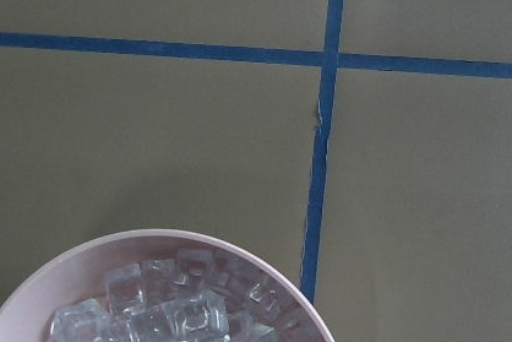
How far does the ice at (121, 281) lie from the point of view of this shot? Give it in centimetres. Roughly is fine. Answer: 33 cm.
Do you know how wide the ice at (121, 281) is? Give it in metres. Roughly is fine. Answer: 0.02 m.
